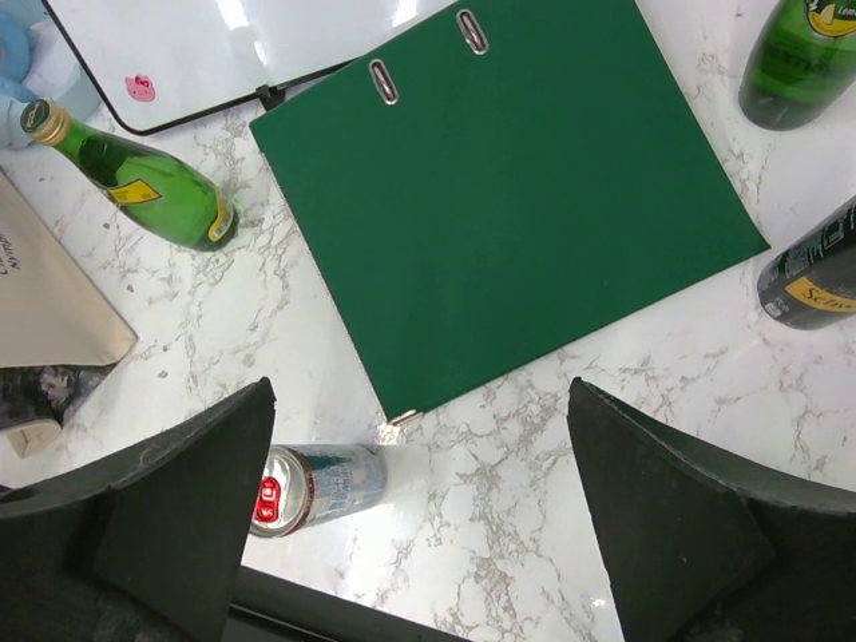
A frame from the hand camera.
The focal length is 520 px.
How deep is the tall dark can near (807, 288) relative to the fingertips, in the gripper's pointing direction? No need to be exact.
5 inches
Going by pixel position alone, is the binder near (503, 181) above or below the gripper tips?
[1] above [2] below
1
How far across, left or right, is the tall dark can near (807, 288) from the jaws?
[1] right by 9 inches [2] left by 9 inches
1
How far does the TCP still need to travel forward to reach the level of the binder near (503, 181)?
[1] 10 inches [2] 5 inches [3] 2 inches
1
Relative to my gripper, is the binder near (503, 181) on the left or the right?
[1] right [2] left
1
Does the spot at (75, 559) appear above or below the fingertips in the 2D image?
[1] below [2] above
1
